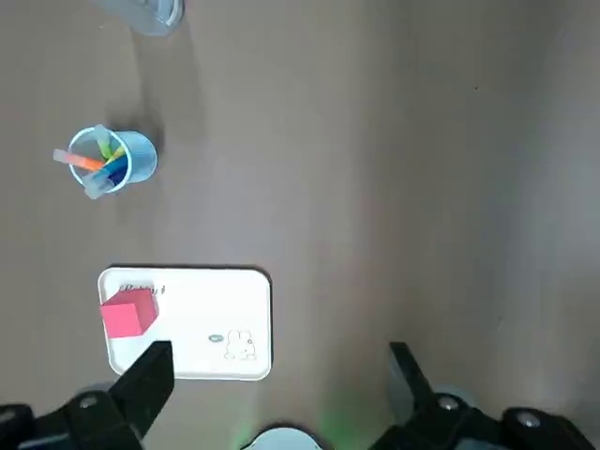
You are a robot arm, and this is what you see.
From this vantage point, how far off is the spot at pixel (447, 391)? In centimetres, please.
69.0 cm
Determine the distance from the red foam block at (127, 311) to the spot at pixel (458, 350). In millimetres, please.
585 mm
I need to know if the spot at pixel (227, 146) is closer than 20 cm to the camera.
no
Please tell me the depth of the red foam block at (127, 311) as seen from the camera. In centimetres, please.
59.1 cm
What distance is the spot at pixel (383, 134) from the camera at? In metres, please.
0.572 m
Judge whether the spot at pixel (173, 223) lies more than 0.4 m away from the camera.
yes
